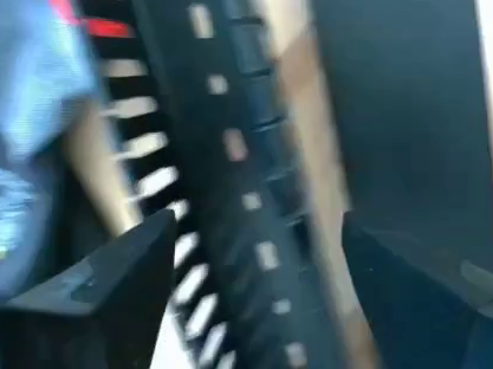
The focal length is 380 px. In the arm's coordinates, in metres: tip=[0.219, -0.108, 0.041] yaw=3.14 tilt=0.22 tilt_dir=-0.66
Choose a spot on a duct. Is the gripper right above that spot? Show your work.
Duct: pixel (224, 156)
Where the gripper would land: (271, 184)
Gap right in the image: about -0.016 m
Gap up in the image: about 0.014 m
Image right, in the arm's axes = (cos(yaw), sin(yaw)) = (cos(3.14), sin(3.14)) = (-1.000, 0.002)
Image up, in the arm's axes = (-sin(yaw), cos(yaw)) = (-0.002, -1.000)
Move = gap right * image right + gap up * image up = -0.016 * (-1.000, 0.002) + 0.014 * (-0.002, -1.000) = (0.016, -0.014) m
Goal = tip + move = (0.219, -0.108) + (0.016, -0.014) = (0.235, -0.122) m
Length of the move = sqrt(0.016^2 + (-0.014)^2) = 0.021 m
Lined up (within 0.02 m)? 0.021 >= 0.02, so no
